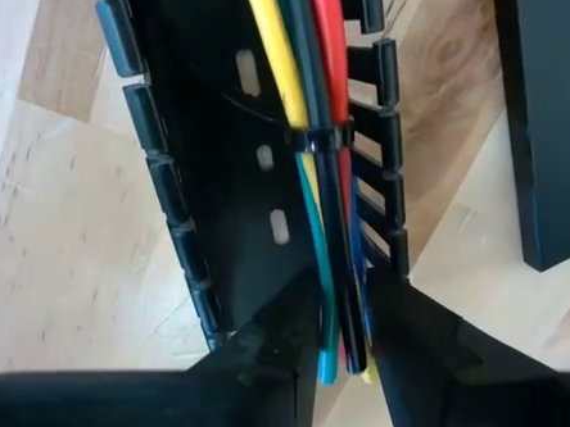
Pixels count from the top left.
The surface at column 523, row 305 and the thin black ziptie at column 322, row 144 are 15.4 cm apart.
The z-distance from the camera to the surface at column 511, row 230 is 16.3 cm.
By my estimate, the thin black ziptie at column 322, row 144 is 7.9 cm from the camera.
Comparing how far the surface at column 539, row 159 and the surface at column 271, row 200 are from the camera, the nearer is the surface at column 271, row 200.
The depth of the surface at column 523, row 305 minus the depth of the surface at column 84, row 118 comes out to 6.7 cm.
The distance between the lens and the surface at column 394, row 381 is 7.9 cm.
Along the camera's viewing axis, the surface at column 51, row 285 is 13.2 cm out.
